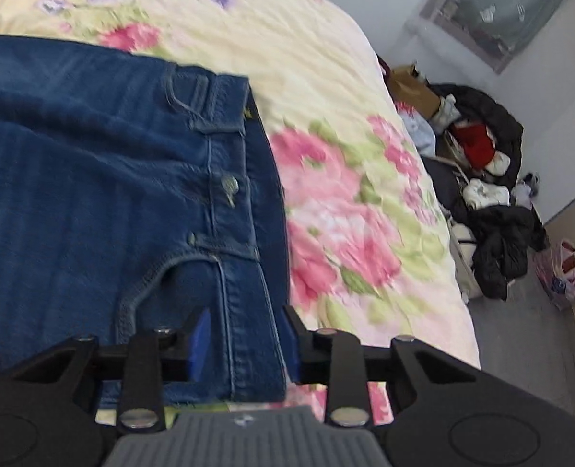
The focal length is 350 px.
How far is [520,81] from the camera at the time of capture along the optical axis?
2048 mm

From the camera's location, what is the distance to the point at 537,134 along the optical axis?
2.382 meters

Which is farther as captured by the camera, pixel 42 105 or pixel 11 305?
pixel 42 105

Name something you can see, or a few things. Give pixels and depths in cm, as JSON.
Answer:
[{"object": "waistband", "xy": [250, 271], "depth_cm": 29.4}, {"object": "jeans", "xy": [34, 194], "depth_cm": 23.4}]

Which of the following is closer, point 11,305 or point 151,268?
point 11,305

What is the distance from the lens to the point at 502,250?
134.0 cm

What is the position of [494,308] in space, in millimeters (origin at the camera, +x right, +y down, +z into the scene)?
(1028, 365, 1539)

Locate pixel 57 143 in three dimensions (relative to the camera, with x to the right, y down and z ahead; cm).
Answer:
(-19.1, -7.6, 25.1)

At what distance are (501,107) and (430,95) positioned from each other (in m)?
0.533

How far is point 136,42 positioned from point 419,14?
2.014 metres

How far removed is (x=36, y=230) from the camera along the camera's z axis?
0.227 metres

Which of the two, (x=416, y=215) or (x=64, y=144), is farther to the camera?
(x=416, y=215)

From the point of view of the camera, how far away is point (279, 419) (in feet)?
0.186

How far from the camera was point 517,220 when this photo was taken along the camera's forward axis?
1.424 metres

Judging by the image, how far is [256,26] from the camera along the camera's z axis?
0.593m

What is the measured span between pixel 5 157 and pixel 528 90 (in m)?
2.960

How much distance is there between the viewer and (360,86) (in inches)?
23.27

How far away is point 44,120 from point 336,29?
66.6 centimetres
